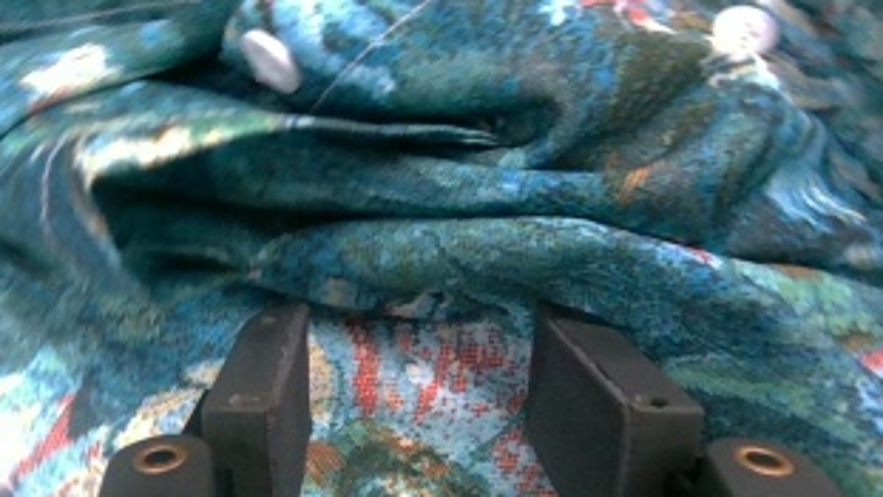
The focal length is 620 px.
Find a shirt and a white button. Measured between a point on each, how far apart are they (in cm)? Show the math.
Shirt: at (549, 163), depth ~ 9.2 cm
White button: at (268, 58), depth ~ 9.5 cm
Gap in the image plane ~ 4.6 cm
Depth gap = 9.5 - 9.2 = 0.3 cm
Distance = sqrt(gap in the image plane**2 + depth gap**2) = sqrt(4.6**2 + 0.3**2) = 4.6 cm
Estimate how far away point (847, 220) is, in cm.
9.3
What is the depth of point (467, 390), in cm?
9.3
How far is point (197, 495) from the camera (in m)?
0.062
